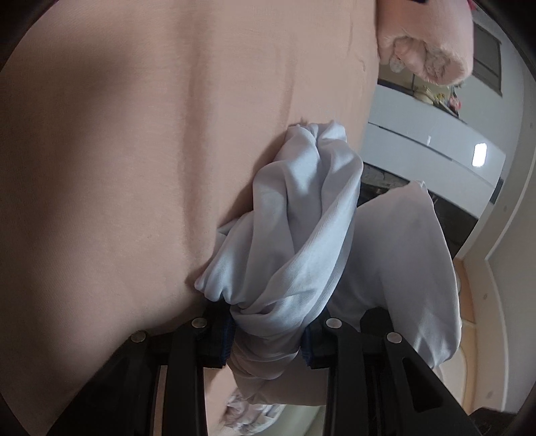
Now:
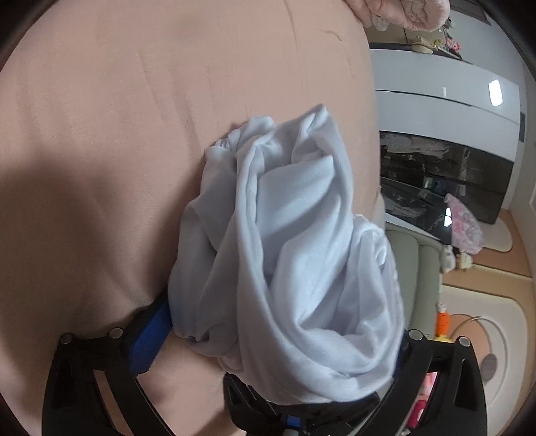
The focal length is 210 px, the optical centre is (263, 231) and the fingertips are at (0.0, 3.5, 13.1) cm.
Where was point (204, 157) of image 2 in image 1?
[288, 132]
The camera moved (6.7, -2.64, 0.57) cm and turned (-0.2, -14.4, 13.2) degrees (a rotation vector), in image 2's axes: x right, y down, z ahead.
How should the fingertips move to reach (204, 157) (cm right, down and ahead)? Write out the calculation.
Match in image 1: (288, 132)
Lens distortion: small
Without the rotation = (288, 132) rotated by (0.2, 14.4, -13.2) degrees = (319, 117)
Parallax in x = 319 − 204 = 115 px
Pixels from centre = 319 − 263 = 56 px
Depth = (focal length × move right − pixels from centre × move ahead) ÷ parallax = (210 × 6.7 − 56 × 0.57) ÷ 115 = (1407 − 31.92) ÷ 115 = 1375.08 ÷ 115 = 12.0 cm
Right of the camera ≈ -3.6 cm
Down from the camera ≈ -4.6 cm
From the fingertips = (right, down, depth) − fingertips = (-3.6, -4.6, 12.0) − (0.0, 3.5, 13.1) = (-3.6, -8.1, -1.1) cm
Between the fingers? no
